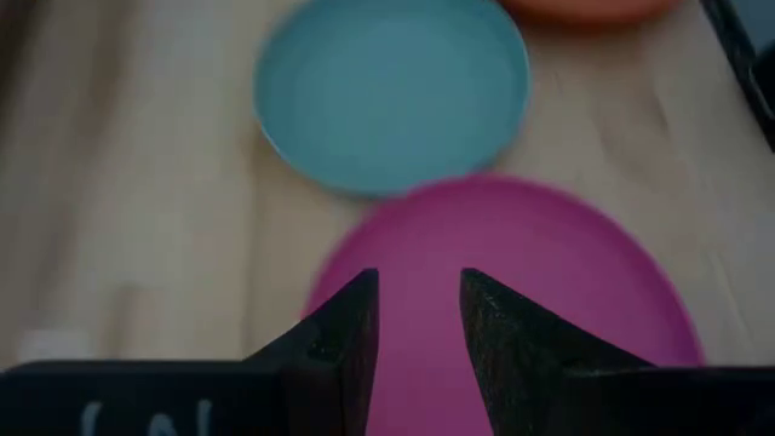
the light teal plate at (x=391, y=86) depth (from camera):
28.0 cm.
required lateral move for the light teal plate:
Left.
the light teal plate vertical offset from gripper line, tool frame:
5.1 cm up.
